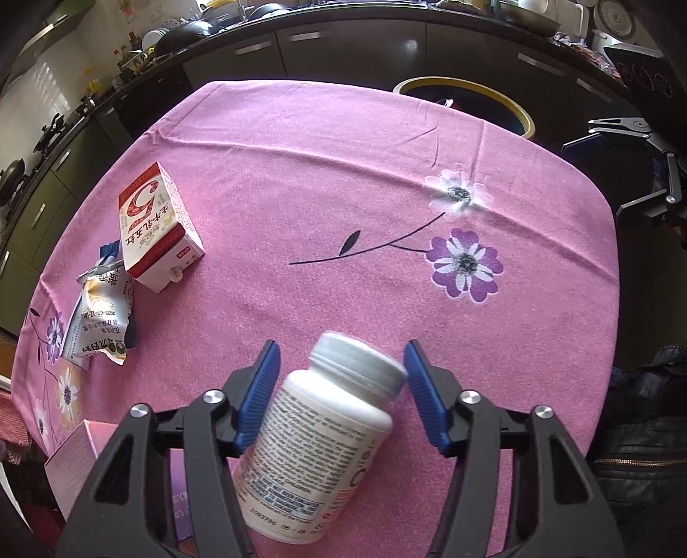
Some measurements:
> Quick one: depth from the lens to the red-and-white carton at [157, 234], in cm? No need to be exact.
14 centimeters
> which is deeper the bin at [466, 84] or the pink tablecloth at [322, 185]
the bin
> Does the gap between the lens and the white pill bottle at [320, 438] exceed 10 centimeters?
no
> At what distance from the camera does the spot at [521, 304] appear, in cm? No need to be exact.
13 centimeters
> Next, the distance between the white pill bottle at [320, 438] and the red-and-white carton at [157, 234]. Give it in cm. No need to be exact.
15 centimeters
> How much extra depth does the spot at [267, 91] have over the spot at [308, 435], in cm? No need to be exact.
20 centimeters
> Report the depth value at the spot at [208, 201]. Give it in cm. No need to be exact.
19 centimeters
